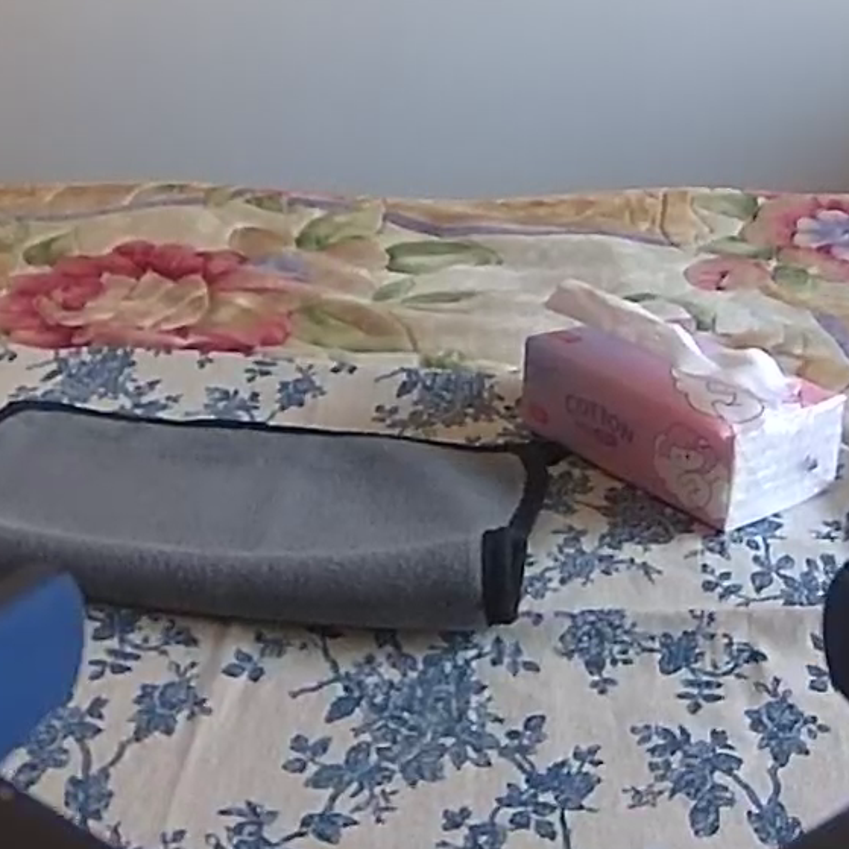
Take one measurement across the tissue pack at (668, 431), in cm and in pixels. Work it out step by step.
Actual span: about 17.9 cm
Opposite edges: (523, 395), (836, 473)
Span in pixels = sqrt((836 - 523)^2 + (473 - 395)^2) = 323 px
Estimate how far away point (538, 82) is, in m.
1.860
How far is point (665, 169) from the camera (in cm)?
188.8
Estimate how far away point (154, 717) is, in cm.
38.4
